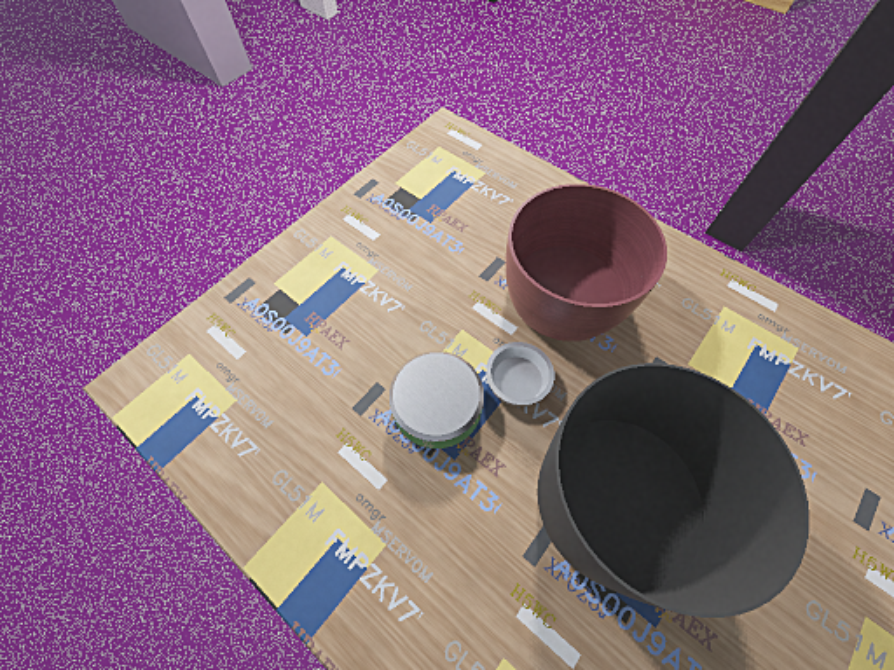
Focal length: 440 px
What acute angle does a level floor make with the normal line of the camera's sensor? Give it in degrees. 62°
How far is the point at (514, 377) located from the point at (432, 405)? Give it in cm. 9.3 cm
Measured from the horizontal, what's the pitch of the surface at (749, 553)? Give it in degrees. 86°
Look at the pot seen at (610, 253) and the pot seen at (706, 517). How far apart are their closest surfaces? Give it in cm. 6.7 cm
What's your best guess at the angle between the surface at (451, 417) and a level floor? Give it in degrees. 0°
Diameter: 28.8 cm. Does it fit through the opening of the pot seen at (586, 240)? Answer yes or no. no
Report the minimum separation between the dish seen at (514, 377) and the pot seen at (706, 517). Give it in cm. 3.2 cm
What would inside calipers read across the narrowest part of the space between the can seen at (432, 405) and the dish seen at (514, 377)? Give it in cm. 0.7 cm
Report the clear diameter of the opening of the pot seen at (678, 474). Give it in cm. 14.9 cm
